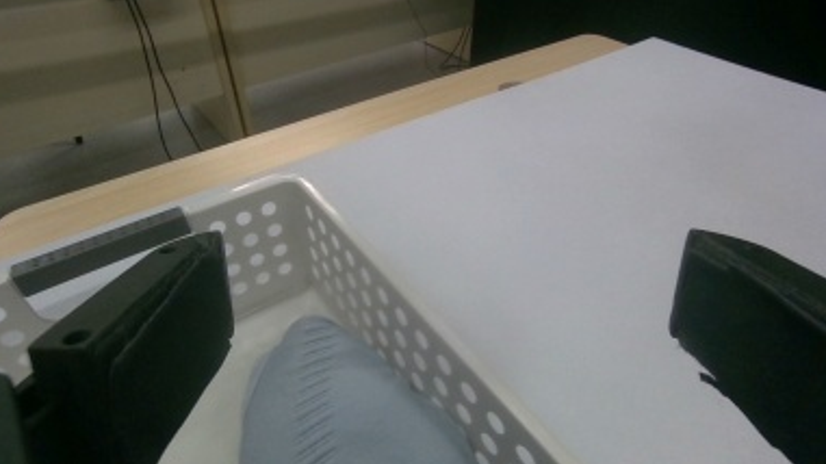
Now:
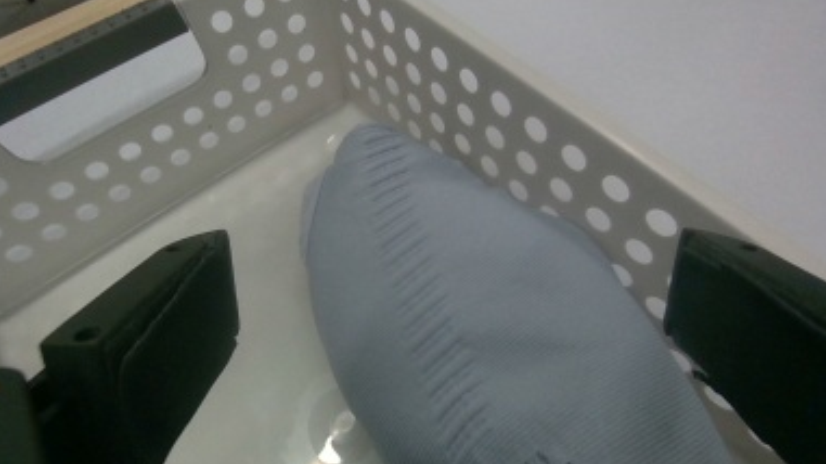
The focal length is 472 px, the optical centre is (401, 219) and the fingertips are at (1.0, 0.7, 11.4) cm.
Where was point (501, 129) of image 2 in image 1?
[403, 334]
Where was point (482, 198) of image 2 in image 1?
[382, 386]
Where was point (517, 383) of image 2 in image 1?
out of view
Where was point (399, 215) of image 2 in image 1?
[317, 395]
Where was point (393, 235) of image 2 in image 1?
[308, 410]
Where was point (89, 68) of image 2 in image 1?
[113, 255]
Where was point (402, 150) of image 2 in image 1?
[333, 340]
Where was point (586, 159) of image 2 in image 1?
[451, 367]
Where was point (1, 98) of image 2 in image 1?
[42, 274]
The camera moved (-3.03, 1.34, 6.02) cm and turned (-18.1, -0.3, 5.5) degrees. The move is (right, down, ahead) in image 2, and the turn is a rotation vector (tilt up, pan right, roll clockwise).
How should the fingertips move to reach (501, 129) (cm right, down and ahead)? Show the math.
Match in image 1: (403, 334)
Lens distortion: small
Without the rotation = (403, 334) rotated by (18.1, 0.3, -5.5) degrees = (409, 182)
Disparity in x = 409 - 501 = -92 px
Pixels from centre = 409 - 401 = 8 px
Depth = (focal length * move right - pixels from centre * move ahead) / disparity = (472 * (-3.03) - 8 * 6.02) / (-92) = (-1430.16 - 48.16) / (-92) = -1478.32 / (-92) = 16.1 cm
Right of the camera = (x - centre x) * depth / focal length = (501 - 401) * 16.1 / 472 = 3.4 cm
Down from the camera = (y - centre y) * depth / focal length = (129 - 219) * 16.1 / 472 = -3.1 cm
Offset = (right, down, depth) - fingertips = (3.4, -3.1, 16.1) - (1.0, 0.7, 11.4) = (2.4, -3.8, 4.7) cm
Between the fingers? no
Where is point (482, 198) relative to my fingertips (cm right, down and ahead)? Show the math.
Match in image 1: (382, 386)
Lens distortion: small
Without the rotation = (382, 386) rotated by (18.1, 0.3, -5.5) degrees = (394, 231)
Disparity in x = 394 - 482 = -88 px
Pixels from centre = 394 - 401 = -7 px
Depth = (focal length * move right - pixels from centre * move ahead) / disparity = (472 * (-3.03) - (-7) * 6.02) / (-88) = (-1430.16 - (-42.14)) / (-88) = -1388.02 / (-88) = 15.8 cm
Right of the camera = (x - centre x) * depth / focal length = (482 - 401) * 15.8 / 472 = 2.7 cm
Down from the camera = (y - centre y) * depth / focal length = (198 - 219) * 15.8 / 472 = -0.7 cm
Offset = (right, down, depth) - fingertips = (2.7, -0.7, 15.8) - (1.0, 0.7, 11.4) = (1.7, -1.4, 4.4) cm
Between the fingers? no
